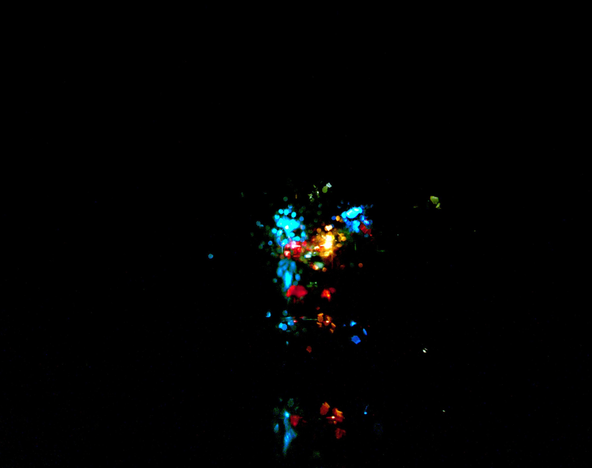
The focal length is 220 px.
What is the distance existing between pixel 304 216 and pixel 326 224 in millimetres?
4461

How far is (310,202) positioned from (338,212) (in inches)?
211

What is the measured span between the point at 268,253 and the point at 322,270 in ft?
30.9

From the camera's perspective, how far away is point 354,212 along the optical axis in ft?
132

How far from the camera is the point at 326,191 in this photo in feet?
136

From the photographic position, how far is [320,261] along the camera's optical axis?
9.17m

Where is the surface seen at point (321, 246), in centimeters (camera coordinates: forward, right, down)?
(924, 88, 58)

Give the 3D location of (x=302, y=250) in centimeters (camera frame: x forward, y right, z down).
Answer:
(928, 11, 72)

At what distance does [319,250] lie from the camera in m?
9.17

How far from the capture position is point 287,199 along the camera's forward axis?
4241cm

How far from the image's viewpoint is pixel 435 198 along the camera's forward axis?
21.4 ft

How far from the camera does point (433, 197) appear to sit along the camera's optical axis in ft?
21.2

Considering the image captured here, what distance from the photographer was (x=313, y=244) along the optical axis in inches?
365

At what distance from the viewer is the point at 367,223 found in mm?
46714

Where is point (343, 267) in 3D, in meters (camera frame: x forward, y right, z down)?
(9.21, 1.80, 1.45)
